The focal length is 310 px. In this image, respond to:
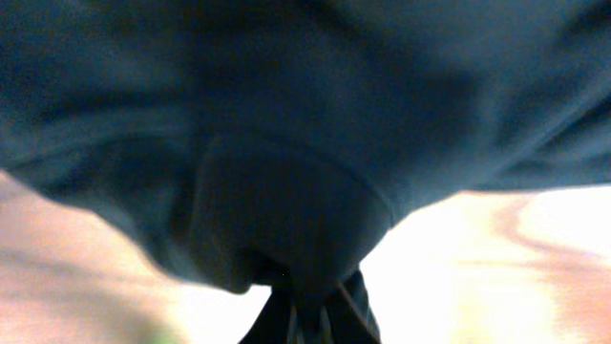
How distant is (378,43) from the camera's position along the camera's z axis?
5.03 inches

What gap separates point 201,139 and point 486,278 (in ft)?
0.66

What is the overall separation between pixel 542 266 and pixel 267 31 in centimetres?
23.0

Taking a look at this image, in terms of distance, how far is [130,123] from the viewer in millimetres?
132

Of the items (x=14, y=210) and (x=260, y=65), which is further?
(x=14, y=210)

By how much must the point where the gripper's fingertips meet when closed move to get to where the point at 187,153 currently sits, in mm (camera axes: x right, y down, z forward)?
(-53, -42, 44)

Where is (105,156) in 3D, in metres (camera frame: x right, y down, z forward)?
(-0.089, -0.007, 0.135)

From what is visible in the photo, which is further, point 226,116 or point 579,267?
point 579,267

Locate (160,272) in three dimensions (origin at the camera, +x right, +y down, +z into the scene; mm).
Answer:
(-83, 56, 174)

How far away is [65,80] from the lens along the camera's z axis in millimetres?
121

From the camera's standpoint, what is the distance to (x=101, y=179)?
0.446 ft

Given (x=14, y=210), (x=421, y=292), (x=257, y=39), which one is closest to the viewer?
(x=257, y=39)

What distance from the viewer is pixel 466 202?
17.8 cm

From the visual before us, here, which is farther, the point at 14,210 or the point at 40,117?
the point at 14,210

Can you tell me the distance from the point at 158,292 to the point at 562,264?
265 millimetres

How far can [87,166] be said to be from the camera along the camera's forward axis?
0.442 feet

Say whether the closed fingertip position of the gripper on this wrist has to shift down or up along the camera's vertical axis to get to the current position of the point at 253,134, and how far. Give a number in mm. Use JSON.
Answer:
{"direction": "up", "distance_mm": 50}

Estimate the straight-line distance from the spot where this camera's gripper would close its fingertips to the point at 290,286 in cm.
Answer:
1.7

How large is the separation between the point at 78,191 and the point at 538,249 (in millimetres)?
266

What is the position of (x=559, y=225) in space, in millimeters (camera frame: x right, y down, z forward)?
(160, 33, 195)

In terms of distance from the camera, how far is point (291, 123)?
135 millimetres

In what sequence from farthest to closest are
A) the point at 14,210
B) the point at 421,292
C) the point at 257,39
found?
1. the point at 421,292
2. the point at 14,210
3. the point at 257,39

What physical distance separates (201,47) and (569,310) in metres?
0.31

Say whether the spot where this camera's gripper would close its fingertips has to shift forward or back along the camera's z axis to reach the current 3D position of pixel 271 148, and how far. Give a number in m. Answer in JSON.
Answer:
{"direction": "forward", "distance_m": 0.042}

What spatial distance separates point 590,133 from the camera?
153 mm

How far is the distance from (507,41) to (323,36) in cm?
8.4

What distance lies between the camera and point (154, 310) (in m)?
0.18
